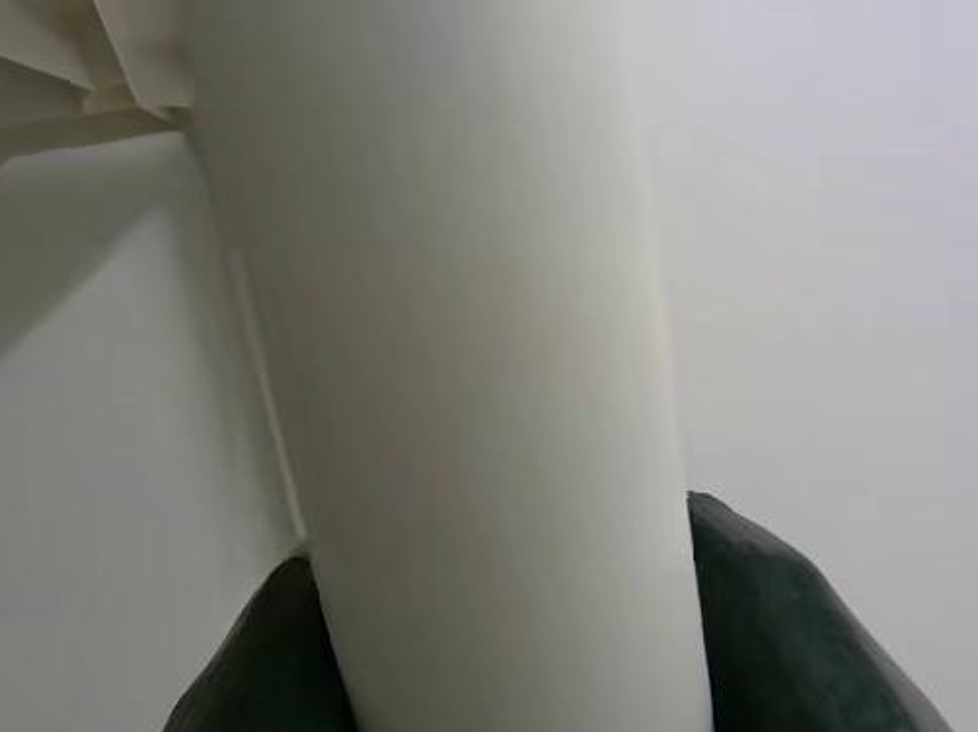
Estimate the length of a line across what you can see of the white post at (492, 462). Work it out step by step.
Real span ≈ 3.3 cm
Edge pixels: (296, 482), (676, 445)
Span in the image = √((676 - 296)² + (482 - 445)²) = 382 px
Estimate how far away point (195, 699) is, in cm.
6.7
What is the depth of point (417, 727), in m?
0.063
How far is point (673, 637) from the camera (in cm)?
6.4
